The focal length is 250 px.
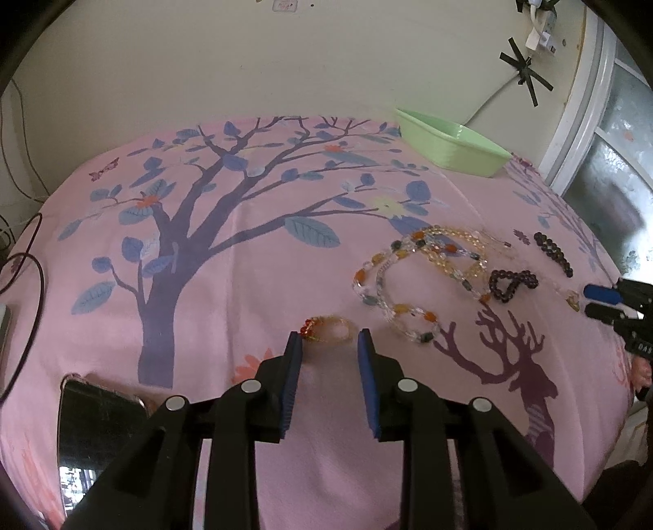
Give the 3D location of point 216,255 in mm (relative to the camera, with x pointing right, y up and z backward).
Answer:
(-76, 15, -160)

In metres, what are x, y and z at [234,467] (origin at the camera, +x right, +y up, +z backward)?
(-0.022, -0.045, -0.043)

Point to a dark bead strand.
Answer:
[552, 252]

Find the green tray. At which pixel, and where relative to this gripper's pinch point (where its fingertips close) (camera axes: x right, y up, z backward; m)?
(453, 147), offset (0.170, 0.210, -0.143)

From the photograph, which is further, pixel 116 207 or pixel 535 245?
pixel 535 245

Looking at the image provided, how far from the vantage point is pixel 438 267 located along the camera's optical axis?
17.8 cm

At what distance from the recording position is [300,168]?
24.9 cm

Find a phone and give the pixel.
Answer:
(93,423)

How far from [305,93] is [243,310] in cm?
37.2

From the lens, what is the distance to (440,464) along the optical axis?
0.139 ft

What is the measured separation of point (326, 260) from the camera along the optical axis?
16.9cm

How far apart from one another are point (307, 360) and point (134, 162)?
0.36m

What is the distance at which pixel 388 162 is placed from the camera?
288 mm

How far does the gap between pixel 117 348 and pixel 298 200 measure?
0.18 metres

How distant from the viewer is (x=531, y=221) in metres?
0.26

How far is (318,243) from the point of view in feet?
0.58

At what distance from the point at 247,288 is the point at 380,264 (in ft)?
0.29

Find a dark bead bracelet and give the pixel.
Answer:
(512, 283)

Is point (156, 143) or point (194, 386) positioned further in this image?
point (156, 143)

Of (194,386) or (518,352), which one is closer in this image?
(194,386)

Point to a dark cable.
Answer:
(42, 285)

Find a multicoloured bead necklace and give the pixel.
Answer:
(360, 277)

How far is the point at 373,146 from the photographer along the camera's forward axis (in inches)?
12.81
